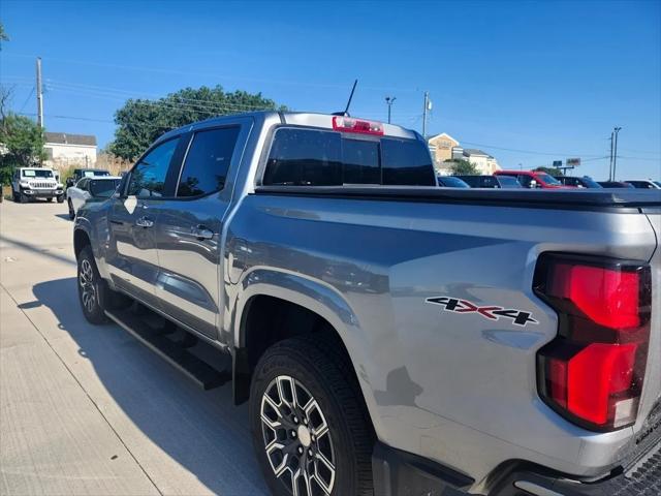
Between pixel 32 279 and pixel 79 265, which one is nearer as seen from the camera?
pixel 79 265

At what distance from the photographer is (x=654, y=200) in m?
1.47

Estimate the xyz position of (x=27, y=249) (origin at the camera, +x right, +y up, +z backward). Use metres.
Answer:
(-6.75, -0.03, -10.97)

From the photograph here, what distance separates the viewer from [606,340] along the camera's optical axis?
1348mm

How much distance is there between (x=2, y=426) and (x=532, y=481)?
345 centimetres

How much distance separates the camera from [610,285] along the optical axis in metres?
1.32

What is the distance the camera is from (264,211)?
254cm

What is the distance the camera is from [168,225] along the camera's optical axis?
338 centimetres

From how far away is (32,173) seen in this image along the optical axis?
28.1 m

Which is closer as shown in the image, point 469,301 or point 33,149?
point 469,301

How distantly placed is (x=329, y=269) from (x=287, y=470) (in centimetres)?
110

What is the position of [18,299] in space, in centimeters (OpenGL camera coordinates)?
(-425, -70, -670)

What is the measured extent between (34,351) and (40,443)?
1.90 m

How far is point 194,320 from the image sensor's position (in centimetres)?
325

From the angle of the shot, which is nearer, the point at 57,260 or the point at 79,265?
the point at 79,265

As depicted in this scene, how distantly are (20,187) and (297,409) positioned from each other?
101 ft

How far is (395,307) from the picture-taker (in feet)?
5.70

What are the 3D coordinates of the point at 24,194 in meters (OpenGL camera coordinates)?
(-17.05, 2.96, -27.42)

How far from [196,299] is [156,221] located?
78 centimetres

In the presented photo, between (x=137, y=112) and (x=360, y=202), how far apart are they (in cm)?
5313

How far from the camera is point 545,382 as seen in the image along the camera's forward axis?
140 cm

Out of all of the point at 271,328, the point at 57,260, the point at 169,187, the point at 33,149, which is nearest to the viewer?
the point at 271,328

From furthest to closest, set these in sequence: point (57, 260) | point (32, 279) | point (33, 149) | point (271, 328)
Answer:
point (33, 149) > point (57, 260) > point (32, 279) > point (271, 328)
